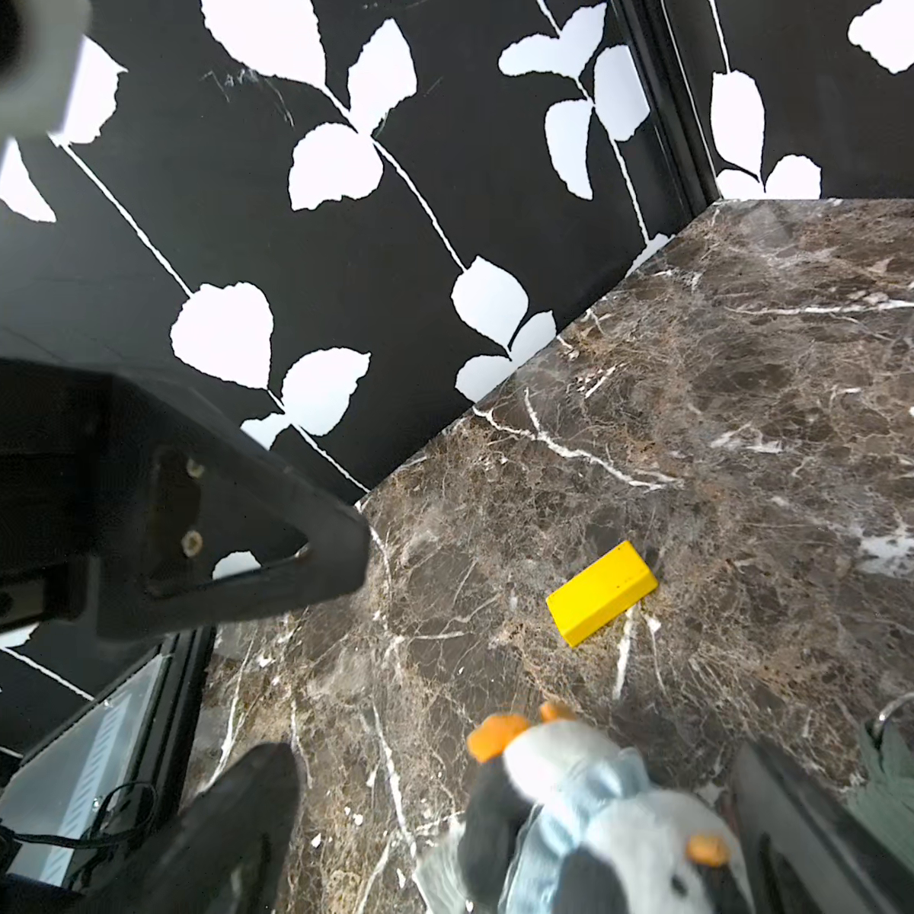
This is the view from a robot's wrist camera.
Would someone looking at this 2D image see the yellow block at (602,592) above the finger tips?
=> Yes.
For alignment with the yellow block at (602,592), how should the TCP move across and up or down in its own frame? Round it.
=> Move 5 cm right and 10 cm down.
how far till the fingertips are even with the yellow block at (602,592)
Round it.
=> 16 cm from the fingertips.
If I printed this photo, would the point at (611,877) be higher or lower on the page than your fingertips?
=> In the photo, the point at (611,877) appears lower than the fingertips.
